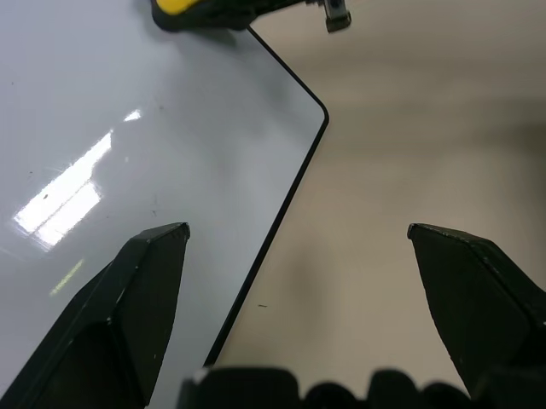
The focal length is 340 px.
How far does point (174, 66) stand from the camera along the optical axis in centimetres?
19.7

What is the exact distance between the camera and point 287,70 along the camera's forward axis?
26.2 cm

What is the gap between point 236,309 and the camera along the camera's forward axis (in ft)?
0.57

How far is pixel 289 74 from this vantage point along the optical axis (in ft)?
0.86

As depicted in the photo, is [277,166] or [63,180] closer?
[63,180]

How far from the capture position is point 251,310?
0.584 feet

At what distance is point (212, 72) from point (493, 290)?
196mm

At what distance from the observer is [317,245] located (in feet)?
0.67

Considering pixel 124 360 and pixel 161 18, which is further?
pixel 161 18

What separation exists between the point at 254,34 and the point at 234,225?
0.15 m

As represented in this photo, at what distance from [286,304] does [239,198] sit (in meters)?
0.06

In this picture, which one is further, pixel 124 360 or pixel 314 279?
pixel 314 279

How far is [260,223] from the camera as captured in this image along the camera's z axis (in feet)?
0.65

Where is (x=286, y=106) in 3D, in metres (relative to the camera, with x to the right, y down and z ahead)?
(0.010, -0.073, 0.246)

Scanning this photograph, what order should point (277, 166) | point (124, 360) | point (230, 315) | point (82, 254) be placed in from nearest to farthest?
point (124, 360) < point (82, 254) < point (230, 315) < point (277, 166)

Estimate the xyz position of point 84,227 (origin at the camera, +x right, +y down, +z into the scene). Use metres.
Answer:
(-0.079, 0.009, 0.142)

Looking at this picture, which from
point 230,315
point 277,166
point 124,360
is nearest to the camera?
point 124,360

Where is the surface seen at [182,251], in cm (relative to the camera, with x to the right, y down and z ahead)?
(-2.7, 1.4, 10.1)

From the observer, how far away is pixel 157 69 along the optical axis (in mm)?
190

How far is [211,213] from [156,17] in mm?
120

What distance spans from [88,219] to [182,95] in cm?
8.9

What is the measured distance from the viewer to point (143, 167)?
0.17 meters

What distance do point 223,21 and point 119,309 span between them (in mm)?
190
